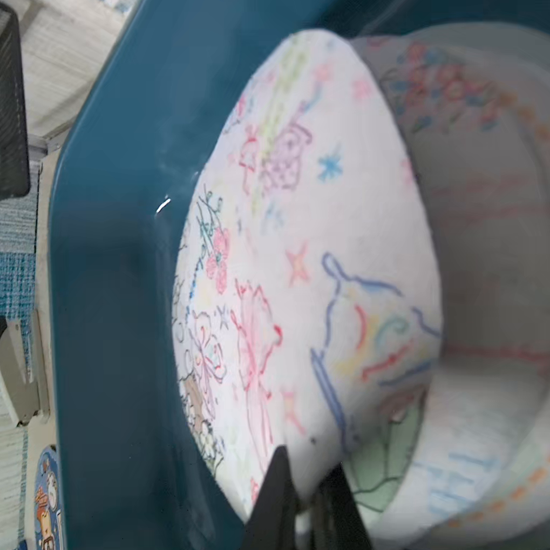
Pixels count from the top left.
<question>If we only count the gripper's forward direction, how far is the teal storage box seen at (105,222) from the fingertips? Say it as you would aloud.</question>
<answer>sixteen centimetres</answer>
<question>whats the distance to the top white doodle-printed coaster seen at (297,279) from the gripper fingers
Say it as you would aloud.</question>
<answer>five centimetres</answer>
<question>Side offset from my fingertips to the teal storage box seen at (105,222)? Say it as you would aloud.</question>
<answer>left: thirteen centimetres</answer>
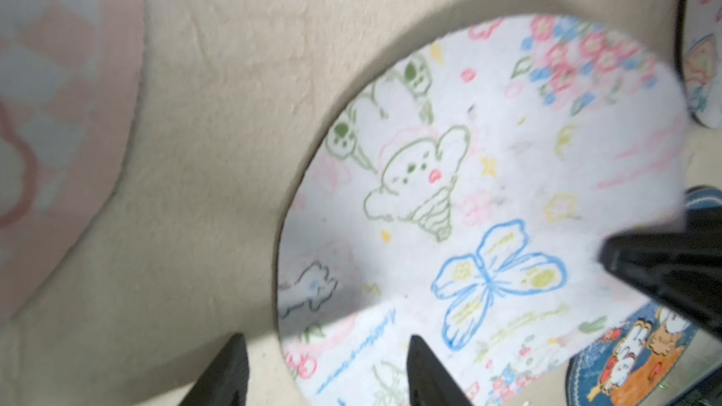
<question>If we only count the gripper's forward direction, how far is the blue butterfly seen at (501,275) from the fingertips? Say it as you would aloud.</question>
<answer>three centimetres</answer>
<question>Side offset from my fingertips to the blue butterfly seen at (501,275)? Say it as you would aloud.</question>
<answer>right: seven centimetres</answer>
